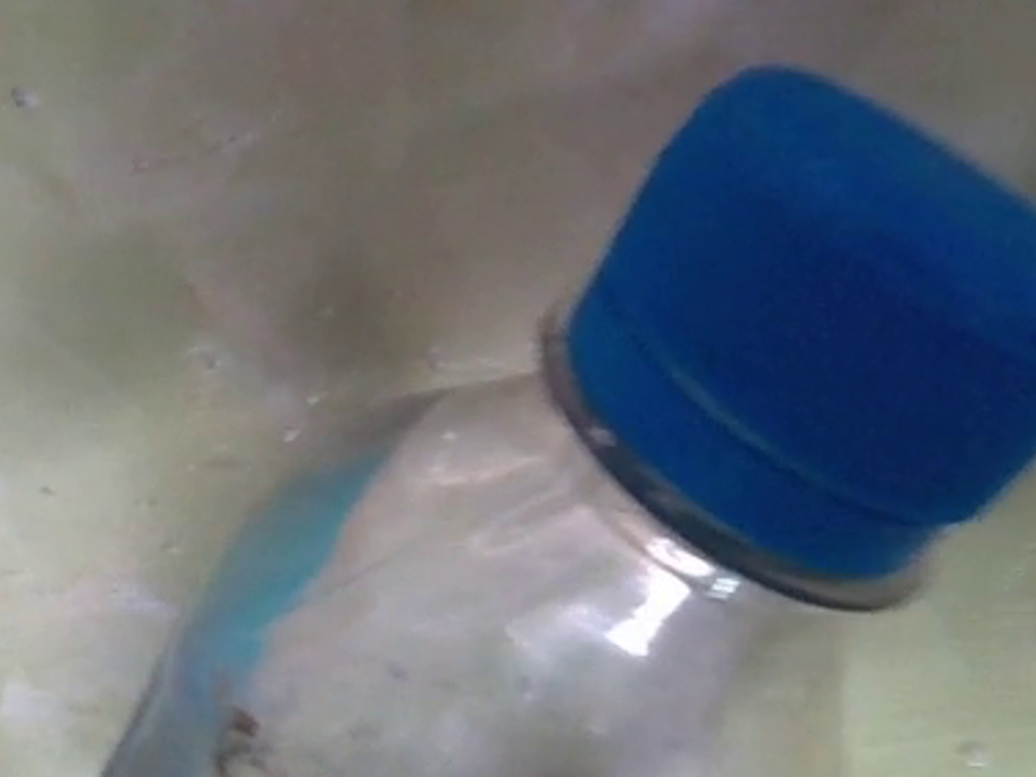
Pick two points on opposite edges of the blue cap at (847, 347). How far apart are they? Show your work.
True span ~ 2.8 cm
Edges: (643, 190), (1015, 475)
Apparent span = sqrt((1015 - 643)**2 + (475 - 190)**2) = 469 px
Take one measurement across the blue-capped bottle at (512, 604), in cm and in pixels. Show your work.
True span ~ 7.0 cm
Edges: (283, 492), (840, 764)
Apparent span = sqrt((840 - 283)**2 + (764 - 492)**2) = 620 px
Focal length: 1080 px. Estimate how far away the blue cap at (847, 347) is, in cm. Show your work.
Depth = focal length * true span / apparent span = 1080 * 2.8 / 469 = 6.4 cm
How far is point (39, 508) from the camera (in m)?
0.143
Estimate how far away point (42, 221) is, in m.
0.123
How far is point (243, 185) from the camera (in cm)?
11.2
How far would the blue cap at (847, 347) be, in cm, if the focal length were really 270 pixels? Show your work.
Depth = focal length * true span / apparent span = 270 * 2.8 / 469 = 1.6 cm
